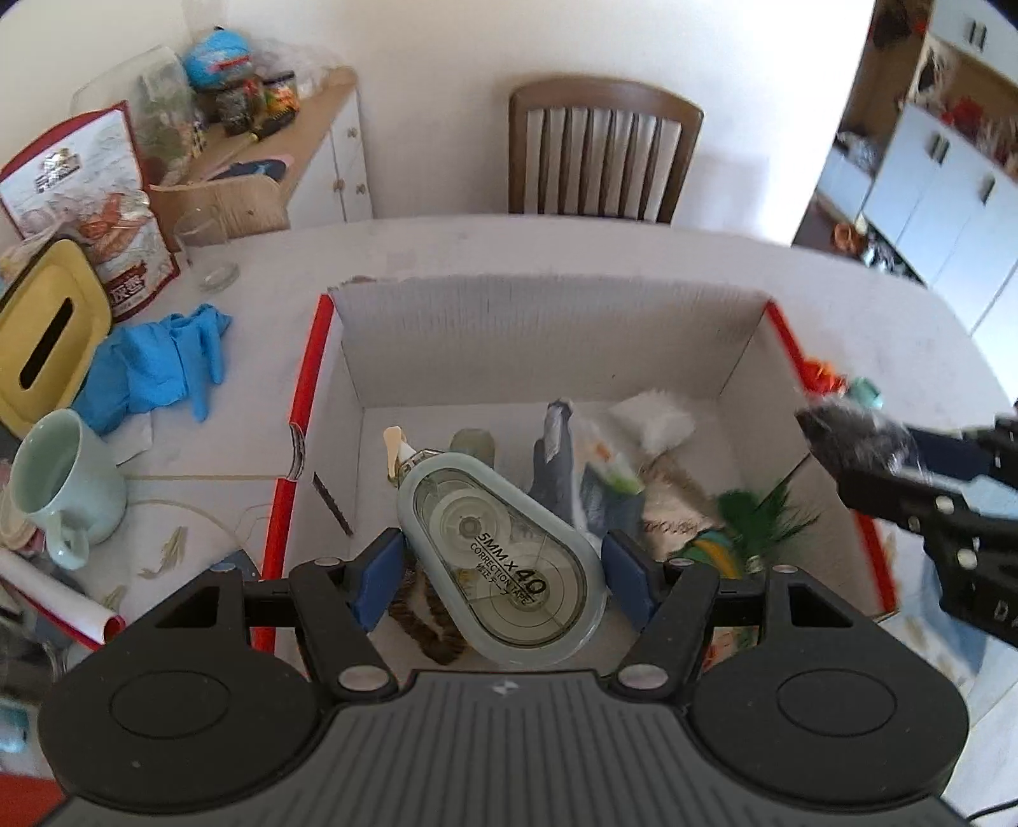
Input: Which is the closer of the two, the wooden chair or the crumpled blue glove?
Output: the crumpled blue glove
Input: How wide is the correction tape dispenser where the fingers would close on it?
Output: 4.5 centimetres
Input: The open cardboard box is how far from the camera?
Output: 29.3 centimetres
